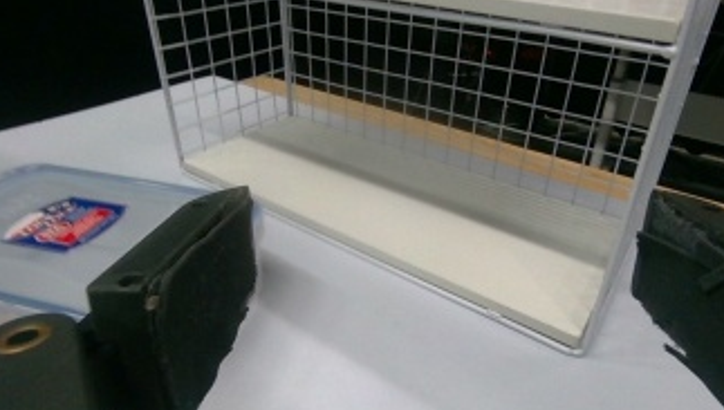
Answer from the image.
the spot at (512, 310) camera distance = 0.31 metres
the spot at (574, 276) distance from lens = 0.34 metres
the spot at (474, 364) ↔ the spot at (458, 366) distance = 0.01 metres
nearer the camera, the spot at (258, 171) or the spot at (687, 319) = The spot at (687, 319)
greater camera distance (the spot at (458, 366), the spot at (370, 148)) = The spot at (370, 148)
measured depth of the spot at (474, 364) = 0.29 metres
